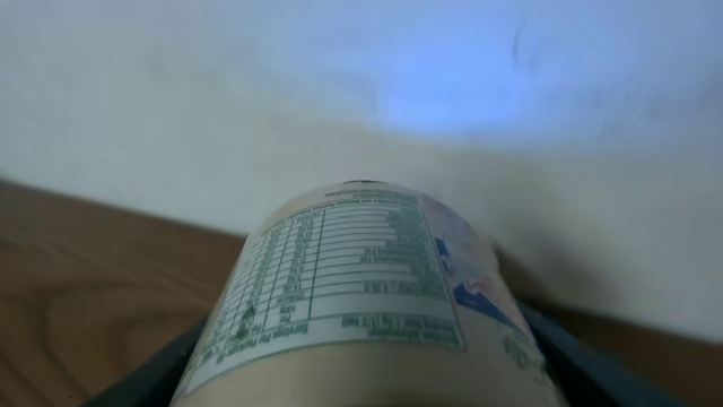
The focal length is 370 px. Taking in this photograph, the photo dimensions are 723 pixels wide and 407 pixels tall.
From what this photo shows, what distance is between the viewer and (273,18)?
0.173 m

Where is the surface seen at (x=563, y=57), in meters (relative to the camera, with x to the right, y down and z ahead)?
(0.080, -0.057, 0.142)

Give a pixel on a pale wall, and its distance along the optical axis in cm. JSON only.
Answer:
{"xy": [338, 68], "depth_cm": 18.1}

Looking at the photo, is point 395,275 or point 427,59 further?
point 427,59

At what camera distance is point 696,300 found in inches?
7.73

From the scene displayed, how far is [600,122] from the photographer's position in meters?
0.154

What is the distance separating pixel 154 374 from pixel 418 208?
6.0 cm

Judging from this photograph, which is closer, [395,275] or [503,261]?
[395,275]

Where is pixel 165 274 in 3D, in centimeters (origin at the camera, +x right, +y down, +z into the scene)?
(-15.4, 5.8, 29.1)

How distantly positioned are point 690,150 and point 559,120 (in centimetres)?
5.1

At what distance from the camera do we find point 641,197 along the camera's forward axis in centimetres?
16.9

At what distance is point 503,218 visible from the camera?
8.11 inches

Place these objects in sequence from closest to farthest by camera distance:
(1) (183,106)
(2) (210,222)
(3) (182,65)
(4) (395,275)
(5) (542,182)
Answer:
(4) (395,275)
(5) (542,182)
(3) (182,65)
(1) (183,106)
(2) (210,222)

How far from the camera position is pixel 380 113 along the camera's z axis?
18.9 cm

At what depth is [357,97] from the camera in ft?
0.615

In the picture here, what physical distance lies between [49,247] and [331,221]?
1.235 ft

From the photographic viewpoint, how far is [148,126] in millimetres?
262
